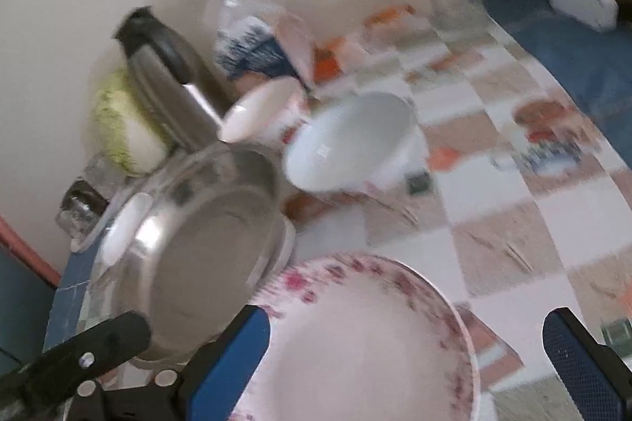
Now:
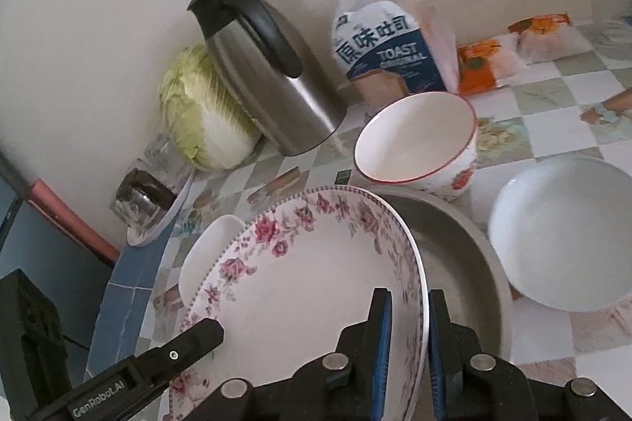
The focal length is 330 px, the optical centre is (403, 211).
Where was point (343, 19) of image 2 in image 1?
[220, 35]
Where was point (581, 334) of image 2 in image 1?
[373, 232]
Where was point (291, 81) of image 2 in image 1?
[188, 88]
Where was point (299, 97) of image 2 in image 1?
[194, 101]
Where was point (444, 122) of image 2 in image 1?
[287, 100]
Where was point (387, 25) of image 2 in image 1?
[251, 35]
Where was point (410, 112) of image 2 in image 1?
[265, 97]
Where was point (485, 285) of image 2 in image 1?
[275, 188]
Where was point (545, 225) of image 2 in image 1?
[341, 152]
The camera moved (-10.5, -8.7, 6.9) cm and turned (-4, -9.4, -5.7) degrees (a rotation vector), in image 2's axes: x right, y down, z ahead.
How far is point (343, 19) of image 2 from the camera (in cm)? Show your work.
Match in image 1: (220, 35)
Lens distortion: too large to triangulate
Depth by eye ≈ 31.6 cm
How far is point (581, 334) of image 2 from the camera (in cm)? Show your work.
Match in image 1: (373, 232)
Lens distortion: too large to triangulate
Depth by eye ≈ 19.4 cm
